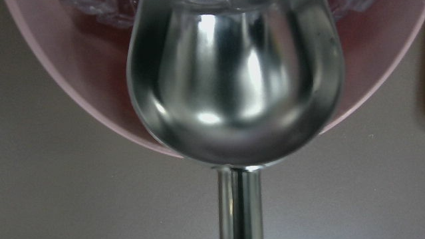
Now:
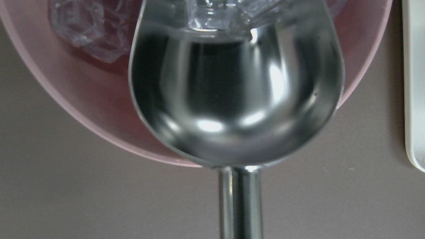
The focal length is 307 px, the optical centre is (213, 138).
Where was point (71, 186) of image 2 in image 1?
[95, 151]
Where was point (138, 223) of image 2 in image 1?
[160, 184]
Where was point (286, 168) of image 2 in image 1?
hidden
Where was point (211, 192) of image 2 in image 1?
hidden
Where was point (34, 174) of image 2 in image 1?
[59, 139]
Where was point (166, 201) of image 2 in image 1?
[186, 165]
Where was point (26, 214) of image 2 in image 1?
[53, 176]
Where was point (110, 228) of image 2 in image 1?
[133, 188]
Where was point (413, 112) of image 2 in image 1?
out of view
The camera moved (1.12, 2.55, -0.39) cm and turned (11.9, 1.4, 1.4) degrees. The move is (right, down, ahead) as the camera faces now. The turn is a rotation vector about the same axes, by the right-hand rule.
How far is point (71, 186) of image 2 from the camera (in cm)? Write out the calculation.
Match in image 1: (95, 151)
Lens distortion: small
Corrected for the turn = (95, 151) rotated by (-11.9, -1.4, -1.4) degrees = (83, 220)
Shift in y = 220 - 186 = 34 px
Pixels from centre = 220 - 138 = 82 px
Depth = (focal length * move down - pixels from centre * move ahead) / shift = (307 * 2.55 - 82 * (-0.39)) / 34 = (782.85 - (-31.98)) / 34 = 814.83 / 34 = 24.0 cm
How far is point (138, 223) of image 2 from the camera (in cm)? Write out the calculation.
Match in image 1: (160, 184)
Lens distortion: small
Corrected for the turn = (160, 184) rotated by (-11.9, -1.4, -1.4) degrees = (151, 254)
Shift in y = 254 - 223 = 31 px
Pixels from centre = 254 - 138 = 116 px
Depth = (focal length * move down - pixels from centre * move ahead) / shift = (307 * 2.55 - 116 * (-0.39)) / 31 = (782.85 - (-45.24)) / 31 = 828.09 / 31 = 26.7 cm
